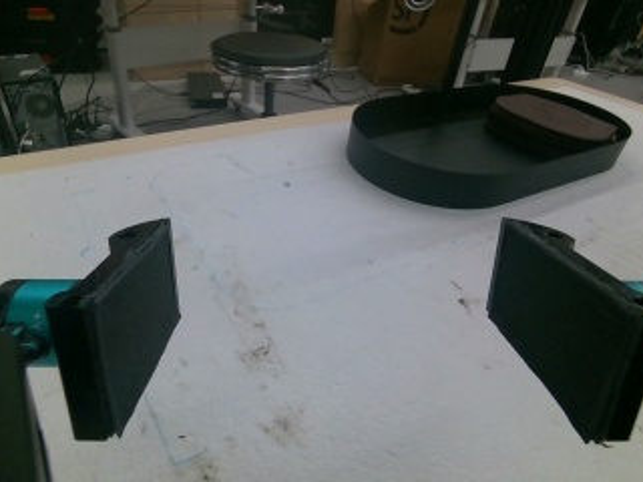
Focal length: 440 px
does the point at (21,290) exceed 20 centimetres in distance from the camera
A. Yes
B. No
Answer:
B
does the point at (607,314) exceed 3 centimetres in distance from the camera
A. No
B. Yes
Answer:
B
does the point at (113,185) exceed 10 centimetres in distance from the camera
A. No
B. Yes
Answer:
B
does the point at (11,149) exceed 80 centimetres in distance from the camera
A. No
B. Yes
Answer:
B
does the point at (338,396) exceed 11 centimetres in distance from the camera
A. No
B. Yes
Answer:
B
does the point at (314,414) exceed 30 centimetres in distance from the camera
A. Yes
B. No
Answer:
B
